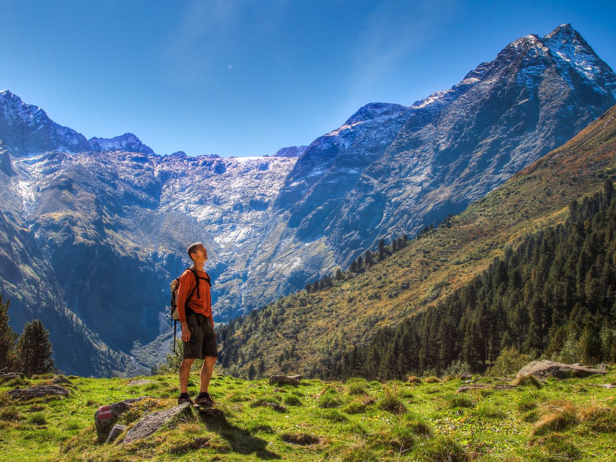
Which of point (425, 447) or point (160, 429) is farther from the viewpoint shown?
point (160, 429)

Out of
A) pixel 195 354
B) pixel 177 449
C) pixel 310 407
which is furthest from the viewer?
pixel 310 407

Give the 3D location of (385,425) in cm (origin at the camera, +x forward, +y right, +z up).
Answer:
(1034, 209, -525)

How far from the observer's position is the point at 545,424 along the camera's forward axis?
27.5ft

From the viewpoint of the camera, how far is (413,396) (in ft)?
48.6

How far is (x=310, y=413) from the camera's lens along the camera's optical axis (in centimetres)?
1258

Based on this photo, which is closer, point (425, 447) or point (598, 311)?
point (425, 447)

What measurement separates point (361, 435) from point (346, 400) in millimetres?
4109

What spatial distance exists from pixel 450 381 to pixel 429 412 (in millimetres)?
10470

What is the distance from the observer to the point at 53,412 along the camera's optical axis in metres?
14.7

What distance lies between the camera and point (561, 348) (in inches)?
2112

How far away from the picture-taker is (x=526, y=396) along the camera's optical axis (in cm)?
1262

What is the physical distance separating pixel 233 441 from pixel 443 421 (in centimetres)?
566

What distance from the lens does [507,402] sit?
12305mm

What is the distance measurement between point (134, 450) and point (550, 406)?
399 inches

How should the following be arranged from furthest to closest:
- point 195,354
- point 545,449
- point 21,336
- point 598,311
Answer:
point 598,311 > point 21,336 > point 195,354 > point 545,449

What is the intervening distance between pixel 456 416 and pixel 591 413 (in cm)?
355

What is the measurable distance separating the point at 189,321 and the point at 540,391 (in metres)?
12.0

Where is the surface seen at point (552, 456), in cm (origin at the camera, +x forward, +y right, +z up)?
(707, 452, -417)

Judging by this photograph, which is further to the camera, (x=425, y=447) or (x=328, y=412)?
(x=328, y=412)

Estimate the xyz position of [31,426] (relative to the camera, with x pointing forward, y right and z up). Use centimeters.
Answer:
(1274, -923, -650)

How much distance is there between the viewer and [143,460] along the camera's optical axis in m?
8.52

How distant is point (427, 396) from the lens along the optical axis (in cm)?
1508
